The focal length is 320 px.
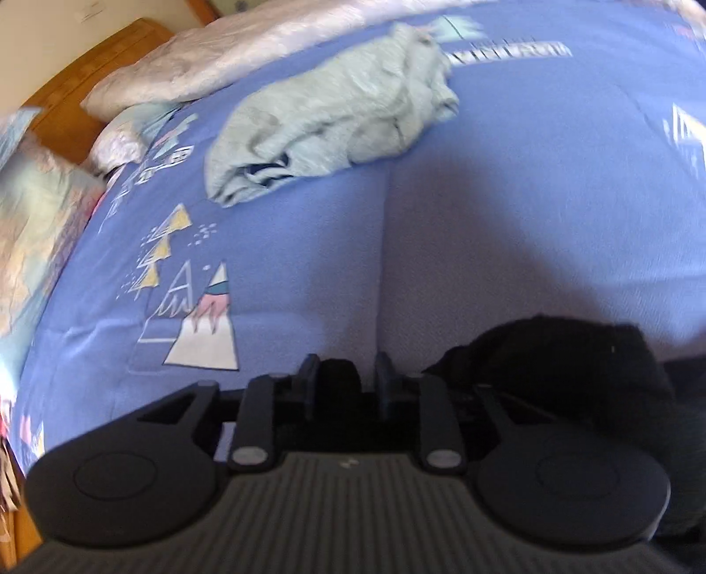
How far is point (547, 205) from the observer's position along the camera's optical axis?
0.19 meters

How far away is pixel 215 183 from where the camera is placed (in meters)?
0.29

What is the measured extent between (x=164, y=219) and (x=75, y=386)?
9.83 inches

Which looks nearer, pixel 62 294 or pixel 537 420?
pixel 537 420

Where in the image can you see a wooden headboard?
(88, 88)

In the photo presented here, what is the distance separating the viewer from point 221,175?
286 mm

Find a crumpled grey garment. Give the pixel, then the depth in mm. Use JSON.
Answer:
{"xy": [335, 115], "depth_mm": 266}

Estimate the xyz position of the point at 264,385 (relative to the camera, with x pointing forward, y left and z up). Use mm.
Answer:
(87, 23, -27)

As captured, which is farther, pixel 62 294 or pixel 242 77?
pixel 242 77

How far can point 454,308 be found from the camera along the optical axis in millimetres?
182

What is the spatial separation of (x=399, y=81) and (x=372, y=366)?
9.22 inches

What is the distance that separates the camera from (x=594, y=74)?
0.792 feet

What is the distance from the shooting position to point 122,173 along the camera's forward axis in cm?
63.8

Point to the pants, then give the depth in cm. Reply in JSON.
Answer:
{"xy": [339, 379], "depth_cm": 13.0}

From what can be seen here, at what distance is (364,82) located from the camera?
27.4cm

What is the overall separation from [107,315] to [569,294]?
0.46m

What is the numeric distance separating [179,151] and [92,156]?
40.3cm

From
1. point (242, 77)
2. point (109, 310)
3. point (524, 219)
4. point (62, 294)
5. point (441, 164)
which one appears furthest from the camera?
point (242, 77)

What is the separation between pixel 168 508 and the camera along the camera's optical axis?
0.04m

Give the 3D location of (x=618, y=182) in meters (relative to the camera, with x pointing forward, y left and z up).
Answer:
(0.175, -0.192, 0.073)
